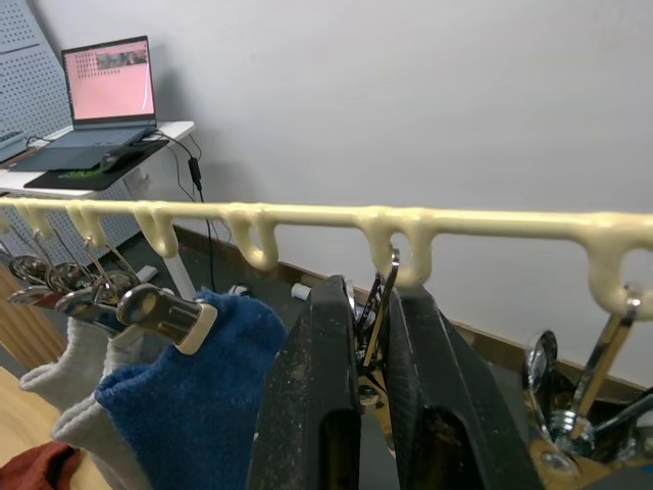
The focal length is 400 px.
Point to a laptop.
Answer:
[106,93]

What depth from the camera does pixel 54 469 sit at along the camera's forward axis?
0.316 m

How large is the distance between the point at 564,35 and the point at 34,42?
1.529 meters

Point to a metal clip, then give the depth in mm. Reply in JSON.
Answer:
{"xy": [372, 328], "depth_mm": 84}

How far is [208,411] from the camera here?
13.2 cm

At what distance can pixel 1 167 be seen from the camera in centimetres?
105.5

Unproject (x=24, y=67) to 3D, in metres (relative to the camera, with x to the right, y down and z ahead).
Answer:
(-0.979, -0.565, 1.275)

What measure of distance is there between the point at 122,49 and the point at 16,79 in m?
0.474

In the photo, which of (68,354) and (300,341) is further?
(68,354)

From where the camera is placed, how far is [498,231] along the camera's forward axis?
0.064 m

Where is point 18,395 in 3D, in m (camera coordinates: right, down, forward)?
(-0.330, 0.163, 0.421)

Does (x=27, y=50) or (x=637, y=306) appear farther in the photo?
(x=27, y=50)

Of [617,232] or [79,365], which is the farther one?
[79,365]

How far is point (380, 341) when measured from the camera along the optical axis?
0.084 metres

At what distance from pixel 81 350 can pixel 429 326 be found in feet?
0.531

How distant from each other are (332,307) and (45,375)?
168 mm

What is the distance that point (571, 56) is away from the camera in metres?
0.626

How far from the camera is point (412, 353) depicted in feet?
0.222

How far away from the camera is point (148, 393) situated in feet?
0.410
